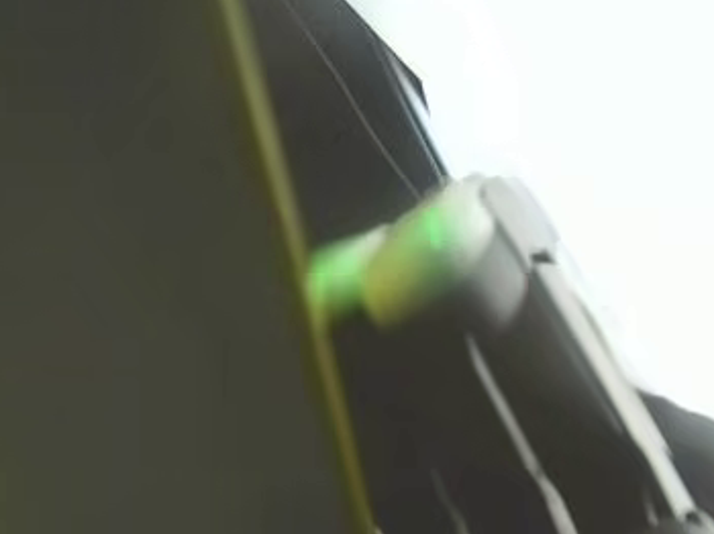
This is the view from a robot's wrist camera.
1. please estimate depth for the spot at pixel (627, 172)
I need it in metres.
~0.323 m
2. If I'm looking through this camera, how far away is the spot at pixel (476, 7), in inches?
~12.3 in
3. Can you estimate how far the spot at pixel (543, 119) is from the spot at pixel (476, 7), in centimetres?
~6.6 cm
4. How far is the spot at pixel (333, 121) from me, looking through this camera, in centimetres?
~43.0 cm
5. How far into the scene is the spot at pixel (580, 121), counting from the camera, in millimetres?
~321 mm
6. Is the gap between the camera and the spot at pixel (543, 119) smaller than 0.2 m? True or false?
False
